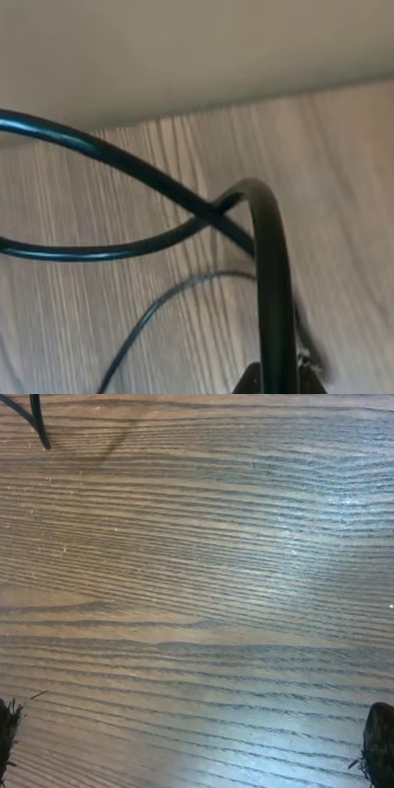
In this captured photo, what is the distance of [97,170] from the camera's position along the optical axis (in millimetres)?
445

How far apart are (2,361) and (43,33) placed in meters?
0.24

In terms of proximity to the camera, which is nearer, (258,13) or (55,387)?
(258,13)

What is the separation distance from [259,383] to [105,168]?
0.38 metres

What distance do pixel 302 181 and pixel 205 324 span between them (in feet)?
0.48

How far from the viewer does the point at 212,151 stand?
1.472ft

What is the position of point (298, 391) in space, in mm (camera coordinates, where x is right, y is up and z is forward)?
(15, -29, 75)

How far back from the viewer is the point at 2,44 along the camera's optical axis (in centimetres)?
33.8

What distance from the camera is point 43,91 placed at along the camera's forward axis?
0.40 meters

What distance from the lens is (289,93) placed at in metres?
0.47

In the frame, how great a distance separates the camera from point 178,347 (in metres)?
0.40

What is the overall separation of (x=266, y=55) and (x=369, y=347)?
0.25 meters

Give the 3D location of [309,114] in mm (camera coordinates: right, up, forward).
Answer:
(104, 76, 458)

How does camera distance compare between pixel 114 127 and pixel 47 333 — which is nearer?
pixel 47 333

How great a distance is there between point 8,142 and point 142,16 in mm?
178

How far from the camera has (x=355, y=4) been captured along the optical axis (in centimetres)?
35.7

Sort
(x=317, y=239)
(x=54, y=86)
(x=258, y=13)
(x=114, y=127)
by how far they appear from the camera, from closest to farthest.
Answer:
1. (x=258, y=13)
2. (x=54, y=86)
3. (x=317, y=239)
4. (x=114, y=127)

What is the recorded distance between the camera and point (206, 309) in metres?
0.41

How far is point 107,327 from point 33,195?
0.12 meters

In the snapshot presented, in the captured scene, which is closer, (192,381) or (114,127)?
(192,381)

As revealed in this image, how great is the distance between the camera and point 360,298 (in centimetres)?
41.2

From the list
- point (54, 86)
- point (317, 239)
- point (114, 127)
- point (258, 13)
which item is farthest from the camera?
point (114, 127)

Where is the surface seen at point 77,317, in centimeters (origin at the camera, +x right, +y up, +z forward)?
(-9.0, -9.4, 41.2)
